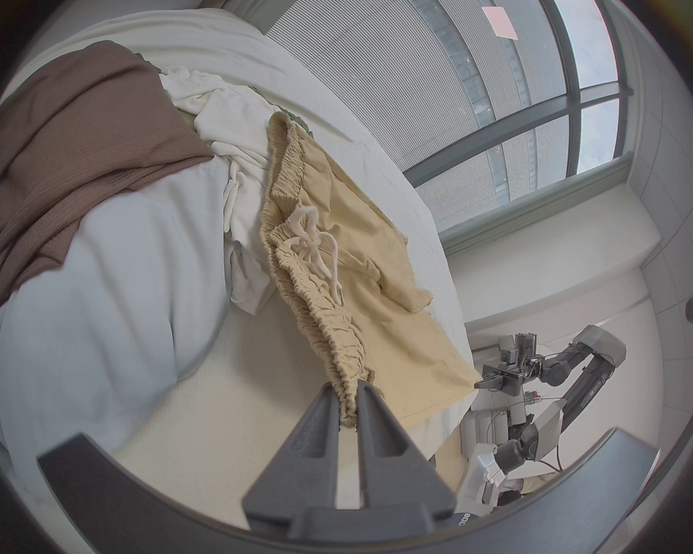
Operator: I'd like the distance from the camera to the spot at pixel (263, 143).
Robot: about 185 mm
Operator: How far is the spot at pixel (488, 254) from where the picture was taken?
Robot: about 1792 mm
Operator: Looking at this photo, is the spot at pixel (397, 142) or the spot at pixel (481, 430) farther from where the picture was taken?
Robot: the spot at pixel (481, 430)
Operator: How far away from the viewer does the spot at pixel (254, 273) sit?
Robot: about 167 mm
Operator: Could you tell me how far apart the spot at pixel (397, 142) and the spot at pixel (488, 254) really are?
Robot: about 1482 mm
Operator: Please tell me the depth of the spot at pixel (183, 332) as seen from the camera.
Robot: about 103 mm
